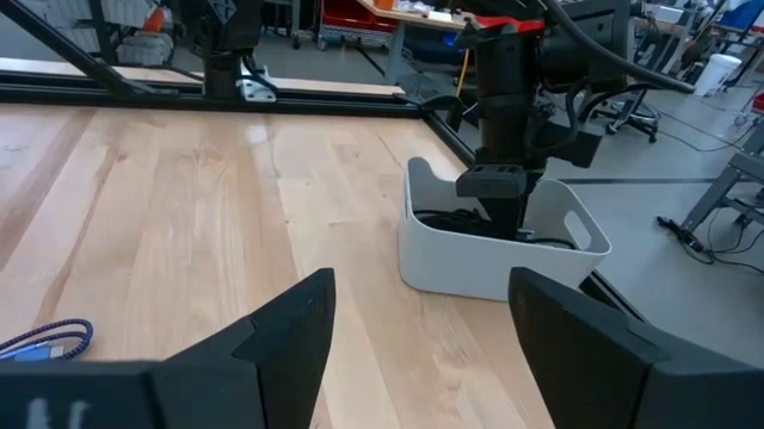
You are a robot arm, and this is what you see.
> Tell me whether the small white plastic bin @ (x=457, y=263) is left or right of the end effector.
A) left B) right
B
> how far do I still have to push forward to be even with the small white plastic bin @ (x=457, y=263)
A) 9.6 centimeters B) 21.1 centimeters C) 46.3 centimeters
B
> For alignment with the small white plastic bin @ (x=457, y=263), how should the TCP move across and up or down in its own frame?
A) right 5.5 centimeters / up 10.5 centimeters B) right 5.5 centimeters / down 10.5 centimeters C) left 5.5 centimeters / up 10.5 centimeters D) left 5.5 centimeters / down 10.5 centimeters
B
